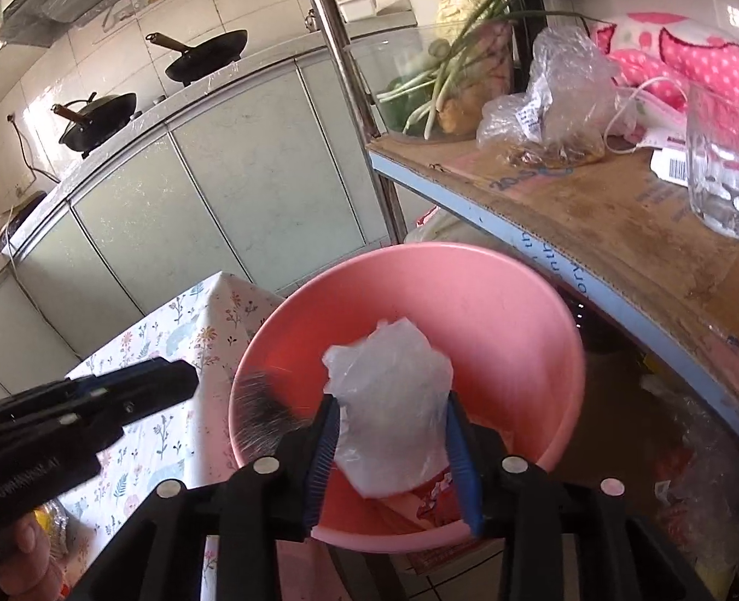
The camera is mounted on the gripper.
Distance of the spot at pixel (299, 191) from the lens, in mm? roughly 974 millimetres
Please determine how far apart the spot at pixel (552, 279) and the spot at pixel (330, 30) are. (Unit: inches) roughly 18 inches
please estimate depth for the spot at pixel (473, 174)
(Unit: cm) roughly 29 centimetres
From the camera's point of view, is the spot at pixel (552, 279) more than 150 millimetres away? yes
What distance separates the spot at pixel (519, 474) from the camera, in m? roughly 0.07 metres
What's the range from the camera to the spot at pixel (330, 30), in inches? roughly 15 inches
